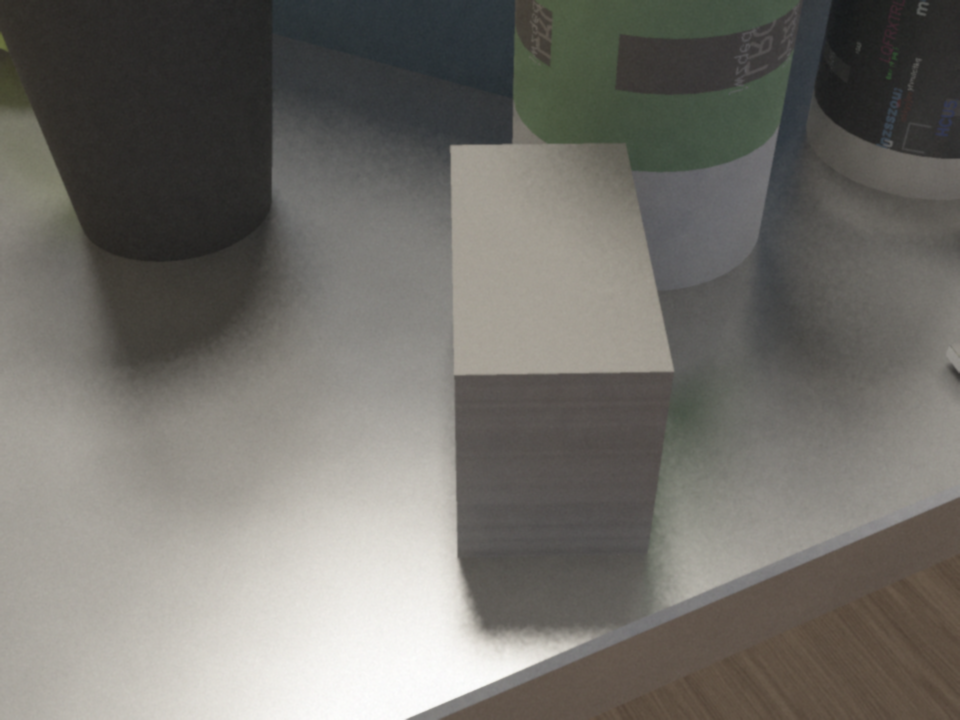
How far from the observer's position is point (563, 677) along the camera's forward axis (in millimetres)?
263

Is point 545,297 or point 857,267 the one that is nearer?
point 545,297

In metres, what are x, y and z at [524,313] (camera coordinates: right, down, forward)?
(0.009, -0.010, 0.255)

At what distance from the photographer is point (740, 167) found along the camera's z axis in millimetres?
332

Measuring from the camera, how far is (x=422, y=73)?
443 mm

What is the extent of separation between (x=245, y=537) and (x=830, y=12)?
24.5cm

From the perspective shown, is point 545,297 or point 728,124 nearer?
point 545,297

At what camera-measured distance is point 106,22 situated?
30.0cm

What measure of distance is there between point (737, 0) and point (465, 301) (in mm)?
105

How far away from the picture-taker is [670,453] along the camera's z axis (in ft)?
0.994

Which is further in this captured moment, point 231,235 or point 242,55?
point 231,235

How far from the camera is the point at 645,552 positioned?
0.279 metres

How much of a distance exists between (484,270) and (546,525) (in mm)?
58

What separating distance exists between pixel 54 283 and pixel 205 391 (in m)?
0.068

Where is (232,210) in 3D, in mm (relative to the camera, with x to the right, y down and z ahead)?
(-72, -43, 358)

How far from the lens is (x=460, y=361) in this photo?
9.61 inches

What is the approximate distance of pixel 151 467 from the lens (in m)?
0.299
